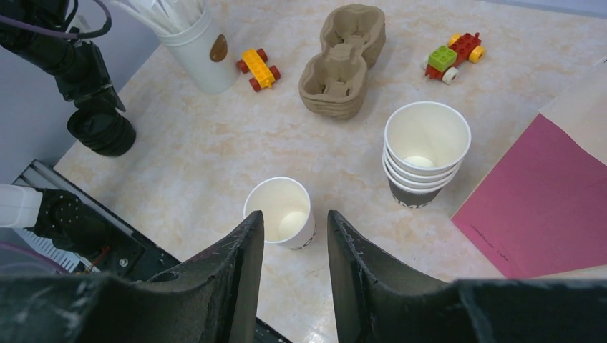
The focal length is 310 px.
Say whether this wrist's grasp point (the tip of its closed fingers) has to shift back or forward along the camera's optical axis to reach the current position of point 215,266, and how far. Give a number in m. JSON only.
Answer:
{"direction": "back", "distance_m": 0.067}

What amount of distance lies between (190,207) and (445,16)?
61.5 centimetres

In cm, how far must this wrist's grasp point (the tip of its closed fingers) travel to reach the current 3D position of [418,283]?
8.6

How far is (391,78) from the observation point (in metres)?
0.57

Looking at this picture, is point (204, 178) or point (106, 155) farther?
point (106, 155)

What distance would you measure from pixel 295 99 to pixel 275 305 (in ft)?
1.22

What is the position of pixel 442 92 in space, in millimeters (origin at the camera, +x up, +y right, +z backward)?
(142, 241, -536)

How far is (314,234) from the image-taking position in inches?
18.77

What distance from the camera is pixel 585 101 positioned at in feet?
0.64

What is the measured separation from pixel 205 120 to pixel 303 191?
1.082 feet

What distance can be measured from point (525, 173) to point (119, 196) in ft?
2.12

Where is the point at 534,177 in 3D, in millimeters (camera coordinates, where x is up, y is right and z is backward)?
(-3, 180, -238)

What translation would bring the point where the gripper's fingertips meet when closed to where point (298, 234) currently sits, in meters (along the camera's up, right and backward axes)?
(-0.058, -0.002, -0.254)

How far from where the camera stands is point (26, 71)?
626 millimetres

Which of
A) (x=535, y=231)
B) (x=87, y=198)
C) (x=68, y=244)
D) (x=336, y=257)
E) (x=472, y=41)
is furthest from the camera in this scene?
(x=87, y=198)

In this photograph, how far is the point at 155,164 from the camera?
0.61 m

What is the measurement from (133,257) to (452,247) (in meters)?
0.51

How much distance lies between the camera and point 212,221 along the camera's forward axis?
53.0 cm

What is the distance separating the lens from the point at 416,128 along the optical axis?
0.39 meters

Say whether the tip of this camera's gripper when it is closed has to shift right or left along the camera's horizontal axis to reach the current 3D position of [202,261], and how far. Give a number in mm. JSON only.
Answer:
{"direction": "left", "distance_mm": 24}

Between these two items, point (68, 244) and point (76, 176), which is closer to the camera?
point (68, 244)

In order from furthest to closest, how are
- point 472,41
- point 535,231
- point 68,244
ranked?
1. point 472,41
2. point 68,244
3. point 535,231

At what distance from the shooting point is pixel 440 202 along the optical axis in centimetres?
45.7

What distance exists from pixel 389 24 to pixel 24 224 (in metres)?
0.71

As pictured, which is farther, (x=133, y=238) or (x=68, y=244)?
(x=133, y=238)

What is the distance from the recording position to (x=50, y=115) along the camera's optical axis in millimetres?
690

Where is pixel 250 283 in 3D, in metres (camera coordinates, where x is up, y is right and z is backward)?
(-0.037, -0.018, -0.103)
